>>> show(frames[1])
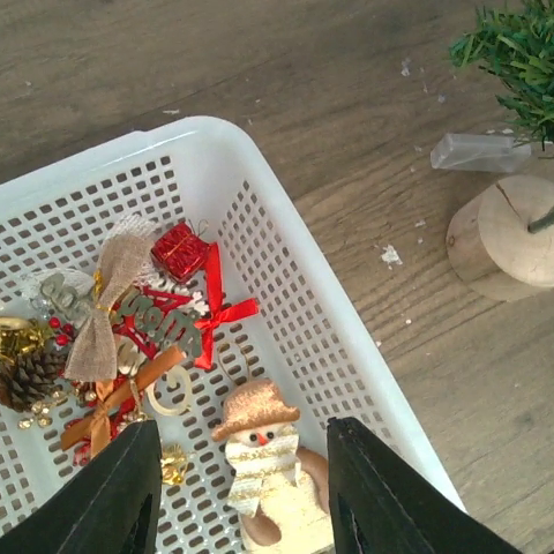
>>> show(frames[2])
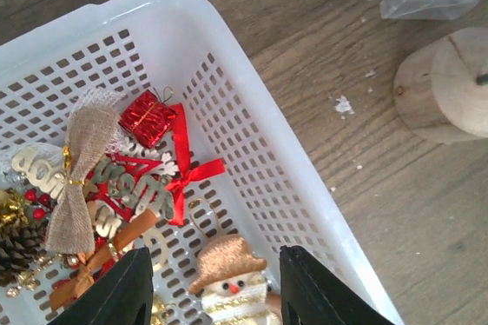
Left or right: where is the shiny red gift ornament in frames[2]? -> left
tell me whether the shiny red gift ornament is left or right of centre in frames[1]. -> left
